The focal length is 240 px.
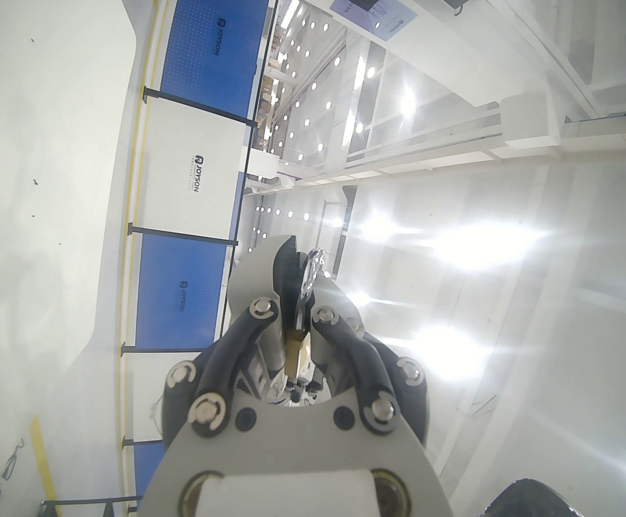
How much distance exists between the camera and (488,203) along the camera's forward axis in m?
3.57

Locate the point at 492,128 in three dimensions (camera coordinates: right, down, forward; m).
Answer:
(3.053, -2.112, 3.593)

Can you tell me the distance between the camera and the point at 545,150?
3.09 meters

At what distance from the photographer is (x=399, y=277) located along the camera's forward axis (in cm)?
444.8

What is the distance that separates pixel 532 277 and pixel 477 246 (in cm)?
83.4

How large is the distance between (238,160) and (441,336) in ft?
13.56

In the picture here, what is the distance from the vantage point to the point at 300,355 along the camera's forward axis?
112mm

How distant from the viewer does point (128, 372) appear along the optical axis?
2859 millimetres

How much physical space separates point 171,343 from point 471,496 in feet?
16.00

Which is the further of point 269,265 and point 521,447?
point 521,447

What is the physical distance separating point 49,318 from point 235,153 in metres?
2.80

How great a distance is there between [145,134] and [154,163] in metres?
0.30

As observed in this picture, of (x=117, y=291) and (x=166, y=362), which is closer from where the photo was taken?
(x=117, y=291)

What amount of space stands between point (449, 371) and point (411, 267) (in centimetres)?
184.1

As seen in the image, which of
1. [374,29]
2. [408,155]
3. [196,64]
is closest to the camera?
[196,64]

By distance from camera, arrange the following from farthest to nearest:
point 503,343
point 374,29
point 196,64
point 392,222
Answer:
point 392,222 > point 503,343 > point 374,29 > point 196,64

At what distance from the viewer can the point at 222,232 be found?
289.6cm

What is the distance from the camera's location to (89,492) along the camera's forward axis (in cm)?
197.3

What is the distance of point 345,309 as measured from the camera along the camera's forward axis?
0.325 ft

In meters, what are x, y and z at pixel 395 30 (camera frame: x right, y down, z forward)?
(1.097, -2.728, 2.612)

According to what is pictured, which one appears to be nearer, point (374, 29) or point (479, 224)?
point (374, 29)

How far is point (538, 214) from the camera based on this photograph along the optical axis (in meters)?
3.13

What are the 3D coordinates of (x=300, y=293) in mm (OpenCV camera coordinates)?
(-2, 17, 110)
